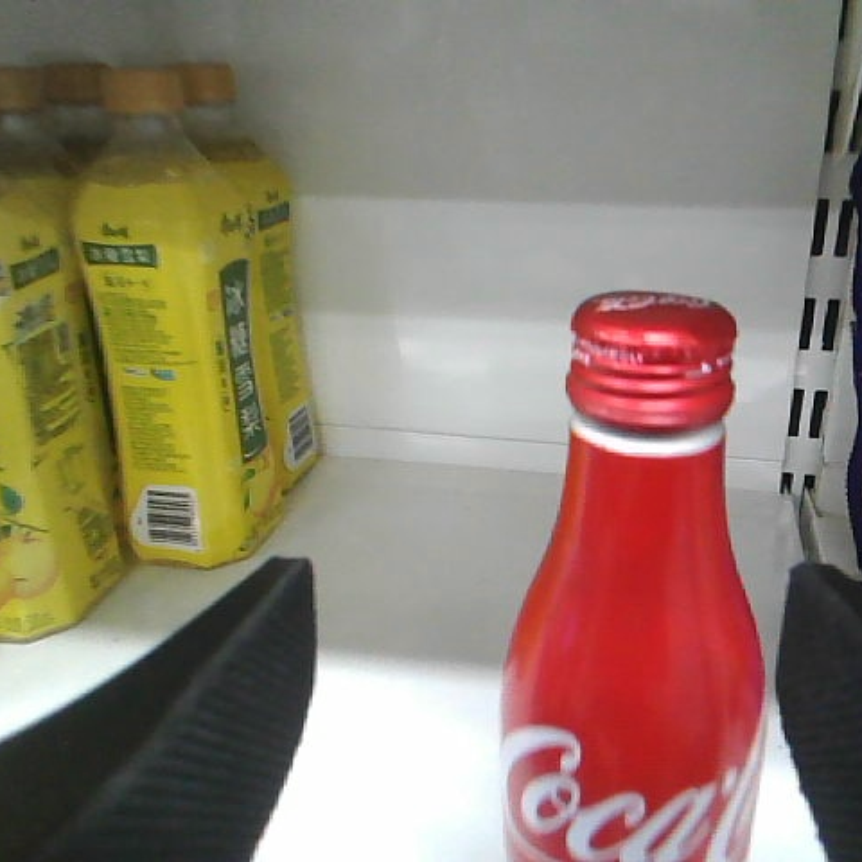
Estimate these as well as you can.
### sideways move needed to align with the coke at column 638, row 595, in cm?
Right 1.3 cm

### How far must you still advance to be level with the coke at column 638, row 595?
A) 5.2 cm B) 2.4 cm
B

